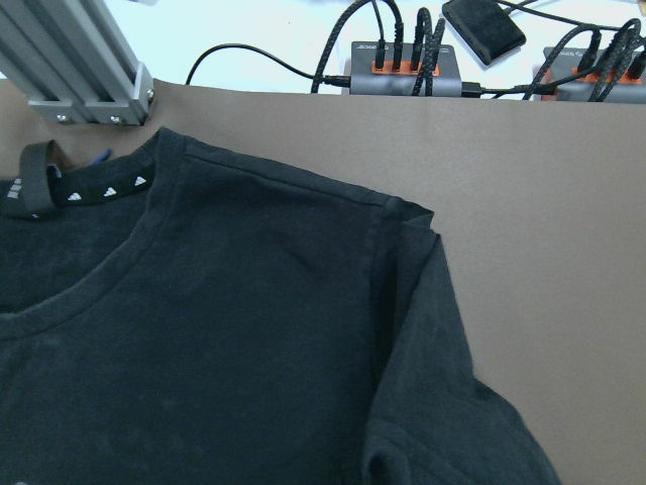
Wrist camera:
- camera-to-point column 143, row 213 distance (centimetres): 28.0
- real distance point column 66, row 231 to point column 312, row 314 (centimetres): 15.3
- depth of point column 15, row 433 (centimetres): 24.7
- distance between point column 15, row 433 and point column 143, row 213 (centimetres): 13.6
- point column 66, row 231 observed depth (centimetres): 27.5
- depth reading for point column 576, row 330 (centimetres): 26.9
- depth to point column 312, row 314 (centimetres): 26.8
